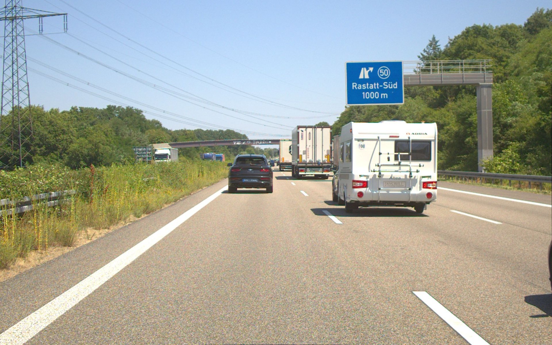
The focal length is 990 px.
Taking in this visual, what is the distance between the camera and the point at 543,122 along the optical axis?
64764mm

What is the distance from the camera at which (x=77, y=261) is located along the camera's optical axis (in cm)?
1439

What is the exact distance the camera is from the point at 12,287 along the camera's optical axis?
37.3 ft

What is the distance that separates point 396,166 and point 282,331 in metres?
16.2

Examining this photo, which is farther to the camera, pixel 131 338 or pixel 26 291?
pixel 26 291

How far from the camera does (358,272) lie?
1311cm

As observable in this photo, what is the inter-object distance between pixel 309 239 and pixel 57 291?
8.00 m

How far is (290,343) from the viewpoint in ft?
26.6

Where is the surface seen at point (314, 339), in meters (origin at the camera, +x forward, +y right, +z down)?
(8.29, 0.34, 1.42)

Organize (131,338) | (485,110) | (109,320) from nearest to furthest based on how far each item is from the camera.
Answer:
1. (131,338)
2. (109,320)
3. (485,110)

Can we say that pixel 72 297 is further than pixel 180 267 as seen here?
No

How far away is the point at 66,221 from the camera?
18018mm

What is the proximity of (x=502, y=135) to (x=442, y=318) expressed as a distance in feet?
209

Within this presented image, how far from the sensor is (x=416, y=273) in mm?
12942

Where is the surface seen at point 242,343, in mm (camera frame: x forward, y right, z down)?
(8033, -259, 1411)

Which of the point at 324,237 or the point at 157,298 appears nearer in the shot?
the point at 157,298

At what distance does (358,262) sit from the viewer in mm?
14398

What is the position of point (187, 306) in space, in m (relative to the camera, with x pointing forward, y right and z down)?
(10.17, -0.90, 1.41)

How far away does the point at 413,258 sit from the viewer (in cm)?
1496

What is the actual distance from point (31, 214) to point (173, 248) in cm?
405

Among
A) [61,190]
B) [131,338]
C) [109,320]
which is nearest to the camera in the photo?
[131,338]

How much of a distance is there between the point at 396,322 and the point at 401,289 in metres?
2.32

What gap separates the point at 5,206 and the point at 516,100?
189ft
